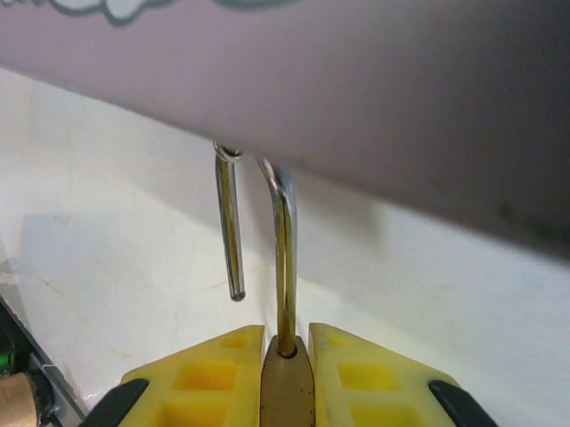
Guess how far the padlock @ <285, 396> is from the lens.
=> ~7.5 cm
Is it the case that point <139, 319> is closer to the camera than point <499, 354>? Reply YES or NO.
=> NO
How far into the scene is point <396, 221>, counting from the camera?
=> ~9.5 cm
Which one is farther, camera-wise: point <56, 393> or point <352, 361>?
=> Point <56, 393>
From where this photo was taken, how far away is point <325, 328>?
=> ~8.6 cm
